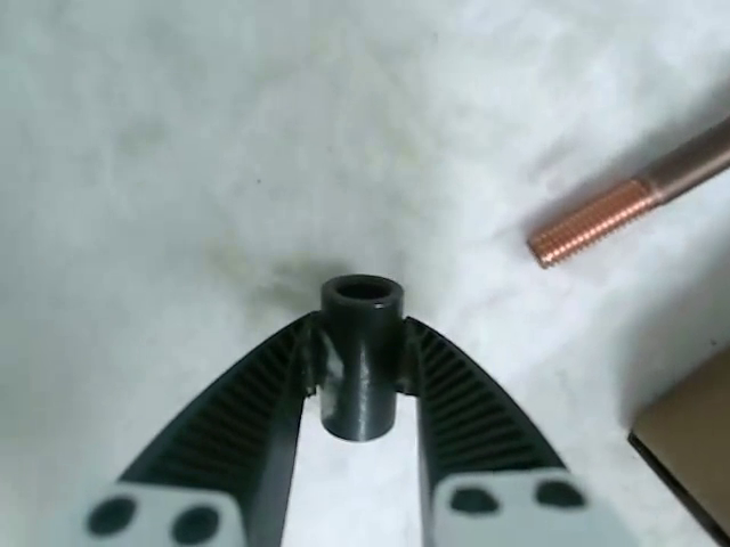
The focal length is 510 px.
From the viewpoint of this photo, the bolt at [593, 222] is 136mm away.
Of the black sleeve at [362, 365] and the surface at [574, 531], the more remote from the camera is the black sleeve at [362, 365].
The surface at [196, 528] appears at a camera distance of 75mm.
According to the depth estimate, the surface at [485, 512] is 77mm from the camera.
